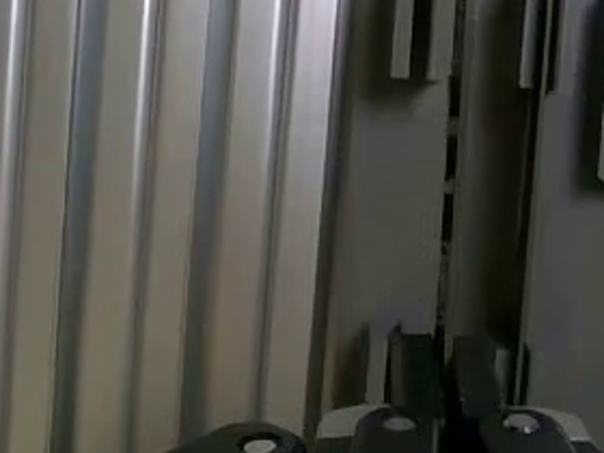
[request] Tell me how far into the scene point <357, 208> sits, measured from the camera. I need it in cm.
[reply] roughly 26.2 cm
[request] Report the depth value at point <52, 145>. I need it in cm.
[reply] roughly 26.8 cm
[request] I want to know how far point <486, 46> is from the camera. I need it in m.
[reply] roughly 0.251 m
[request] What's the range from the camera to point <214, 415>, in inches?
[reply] roughly 11.0 in
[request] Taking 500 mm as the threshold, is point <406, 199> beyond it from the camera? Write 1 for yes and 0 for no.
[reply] 0
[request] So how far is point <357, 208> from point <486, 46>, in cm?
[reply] roughly 6.3 cm
